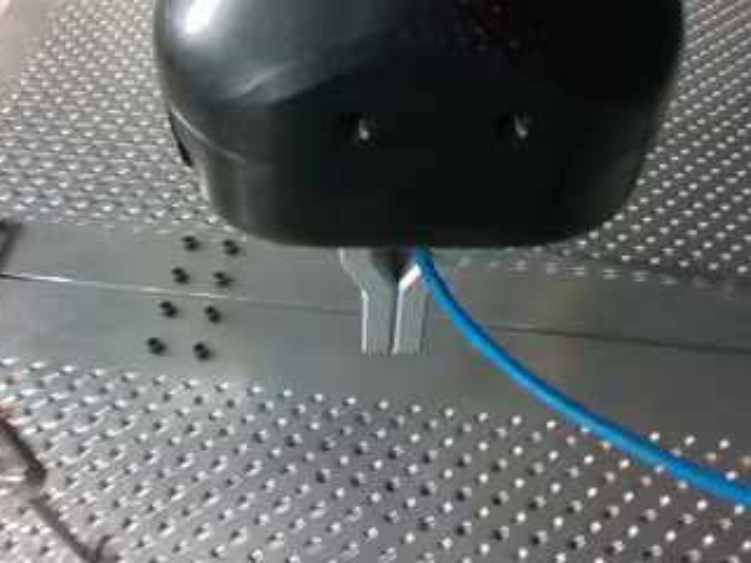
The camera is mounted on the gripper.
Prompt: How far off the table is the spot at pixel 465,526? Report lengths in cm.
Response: 0.0 centimetres

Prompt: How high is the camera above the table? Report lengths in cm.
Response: 38.6 centimetres

